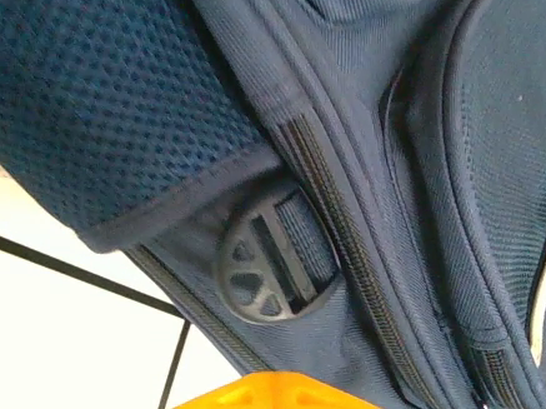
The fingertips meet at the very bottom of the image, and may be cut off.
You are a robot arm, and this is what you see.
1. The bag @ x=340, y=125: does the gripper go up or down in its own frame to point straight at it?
up
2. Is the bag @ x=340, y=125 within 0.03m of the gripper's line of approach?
No
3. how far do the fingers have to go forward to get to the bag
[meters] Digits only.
0.037
